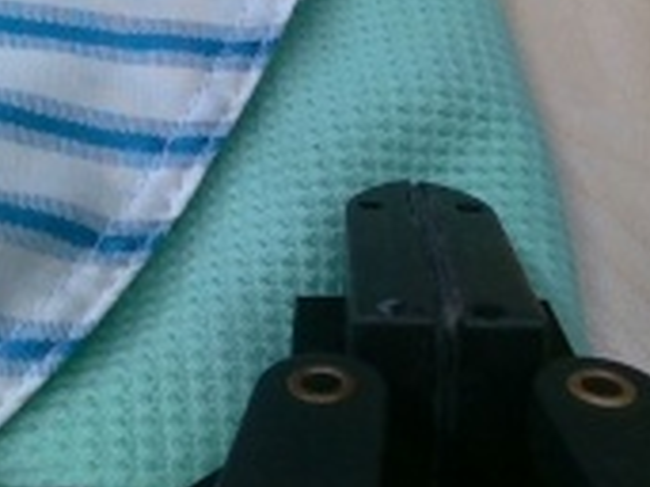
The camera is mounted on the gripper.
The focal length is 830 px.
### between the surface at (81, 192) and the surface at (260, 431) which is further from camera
surface at (81, 192)

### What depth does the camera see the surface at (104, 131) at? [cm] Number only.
11.8

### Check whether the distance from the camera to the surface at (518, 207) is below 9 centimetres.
No.

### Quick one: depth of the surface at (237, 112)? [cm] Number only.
12.1

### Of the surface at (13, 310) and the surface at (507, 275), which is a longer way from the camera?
surface at (13, 310)

